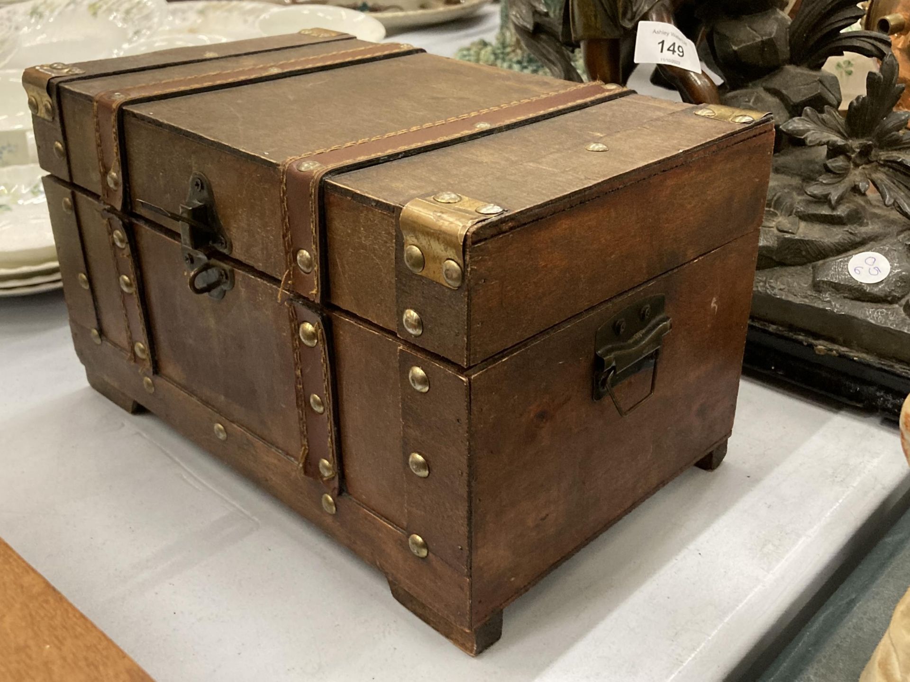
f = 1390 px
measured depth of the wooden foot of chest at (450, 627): 30.1 inches
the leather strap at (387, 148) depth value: 29.4 inches
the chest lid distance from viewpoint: 28.3 inches
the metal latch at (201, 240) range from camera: 31.1 inches
